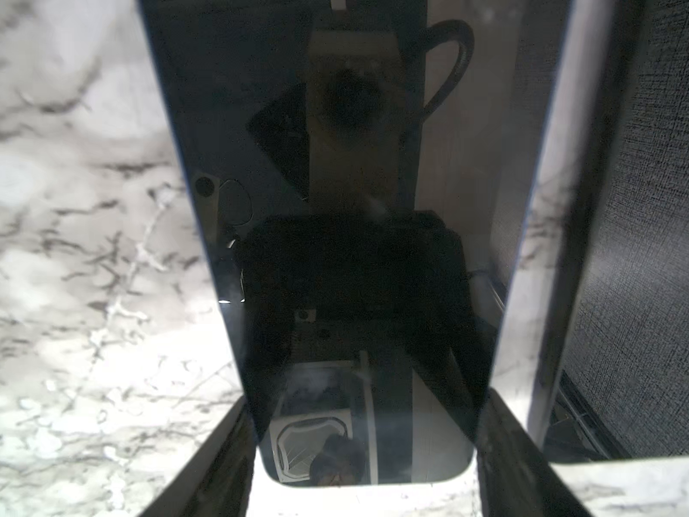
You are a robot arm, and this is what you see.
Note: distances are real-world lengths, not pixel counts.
d(pixel column 35, row 224, pixel column 622, row 334):
149 millimeters
d(pixel column 91, row 233, pixel column 548, row 288):
112 millimeters
d(pixel column 164, row 373, pixel column 71, row 244):
41 millimeters
measured depth of pixel column 548, row 288:
72 millimeters
camera depth of pixel column 622, row 334:
76 millimeters
pixel column 164, row 373 z-depth:
88 millimeters
pixel column 591, row 347 camera range:
78 millimeters
